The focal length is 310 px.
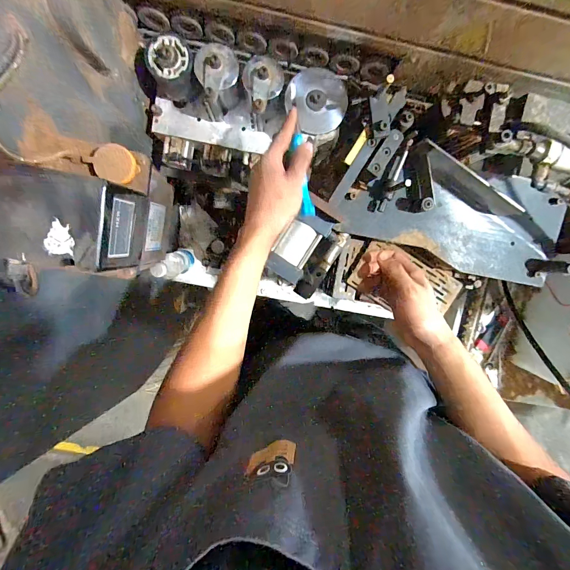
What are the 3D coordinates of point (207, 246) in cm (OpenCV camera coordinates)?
(-20.2, -9.9, 80.3)

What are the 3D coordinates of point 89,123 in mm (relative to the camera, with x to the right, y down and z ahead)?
(-252, -208, 398)

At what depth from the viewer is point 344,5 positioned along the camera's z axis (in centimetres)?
41.3

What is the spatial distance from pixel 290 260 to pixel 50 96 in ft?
1.17

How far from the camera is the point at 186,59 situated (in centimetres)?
45.9

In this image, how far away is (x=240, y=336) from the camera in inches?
15.97

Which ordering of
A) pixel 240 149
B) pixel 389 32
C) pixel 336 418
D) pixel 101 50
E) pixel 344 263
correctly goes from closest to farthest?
pixel 336 418 → pixel 101 50 → pixel 389 32 → pixel 240 149 → pixel 344 263

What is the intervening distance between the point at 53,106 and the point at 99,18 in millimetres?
125

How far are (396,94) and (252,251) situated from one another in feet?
1.02

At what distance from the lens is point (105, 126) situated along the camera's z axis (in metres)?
0.43

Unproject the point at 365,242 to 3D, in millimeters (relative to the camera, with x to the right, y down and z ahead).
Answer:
(165, -86, 636)

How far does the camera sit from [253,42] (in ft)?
1.61

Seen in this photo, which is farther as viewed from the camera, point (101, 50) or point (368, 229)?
point (368, 229)

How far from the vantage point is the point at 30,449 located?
409mm

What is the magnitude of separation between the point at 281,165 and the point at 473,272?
16.96 inches

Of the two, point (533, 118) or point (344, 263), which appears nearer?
point (533, 118)

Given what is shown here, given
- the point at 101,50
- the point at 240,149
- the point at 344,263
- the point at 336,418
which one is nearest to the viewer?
the point at 336,418

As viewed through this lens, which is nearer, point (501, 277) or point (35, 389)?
point (35, 389)

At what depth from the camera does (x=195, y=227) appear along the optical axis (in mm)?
810

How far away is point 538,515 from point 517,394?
91.1 cm

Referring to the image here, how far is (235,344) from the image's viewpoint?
1.312 feet

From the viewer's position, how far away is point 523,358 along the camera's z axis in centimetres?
90.2

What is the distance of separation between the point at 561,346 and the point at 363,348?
679mm
